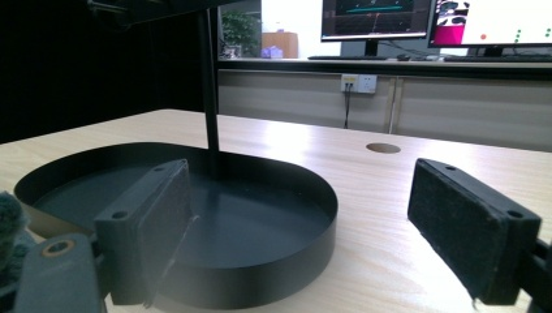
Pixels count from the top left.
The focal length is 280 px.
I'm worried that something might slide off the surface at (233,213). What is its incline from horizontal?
About 1 deg
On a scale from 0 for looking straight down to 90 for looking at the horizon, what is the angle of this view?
About 70 deg
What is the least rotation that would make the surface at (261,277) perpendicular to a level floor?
About 2 deg
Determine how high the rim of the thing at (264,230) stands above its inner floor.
About 1 inch
